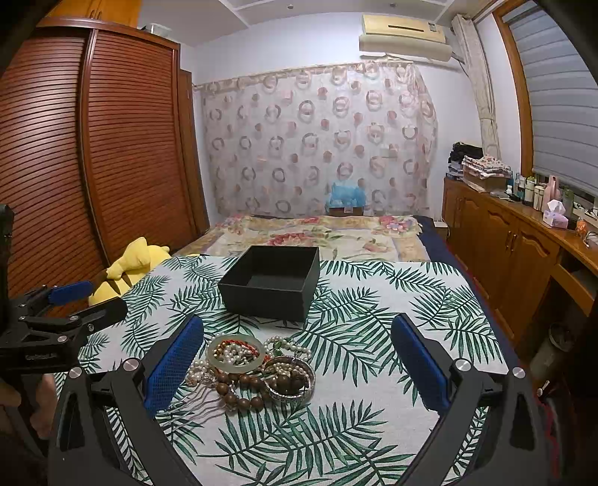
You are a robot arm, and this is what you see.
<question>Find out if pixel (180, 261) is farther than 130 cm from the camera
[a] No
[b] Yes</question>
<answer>a</answer>
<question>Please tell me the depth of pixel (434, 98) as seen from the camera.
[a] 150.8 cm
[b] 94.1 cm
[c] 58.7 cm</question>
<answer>a</answer>
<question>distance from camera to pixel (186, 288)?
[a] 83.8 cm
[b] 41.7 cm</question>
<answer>b</answer>
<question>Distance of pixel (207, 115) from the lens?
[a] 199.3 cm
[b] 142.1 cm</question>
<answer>a</answer>
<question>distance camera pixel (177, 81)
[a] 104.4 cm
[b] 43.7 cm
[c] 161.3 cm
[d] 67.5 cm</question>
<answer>a</answer>
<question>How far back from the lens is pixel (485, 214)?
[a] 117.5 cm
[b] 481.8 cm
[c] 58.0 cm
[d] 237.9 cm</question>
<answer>a</answer>
